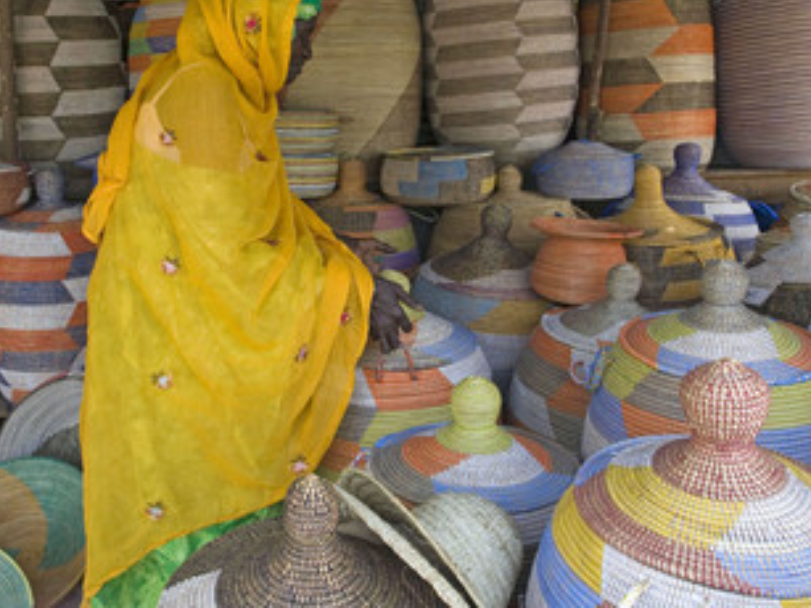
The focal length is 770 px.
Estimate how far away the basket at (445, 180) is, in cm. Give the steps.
Opposite edges: (379, 176), (496, 176)
Actual size ≈ 32.6 cm
Size in pixels = 496 - 379 = 117 px
Depth = focal length * actual size / size in pixels = 770 * 32.6 / 117 = 214.5 cm
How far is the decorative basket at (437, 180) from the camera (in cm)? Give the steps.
Opposite edges: (379, 176), (496, 176)
Actual size ≈ 32.6 cm
Size in pixels = 496 - 379 = 117 px
Depth = focal length * actual size / size in pixels = 770 * 32.6 / 117 = 214.5 cm
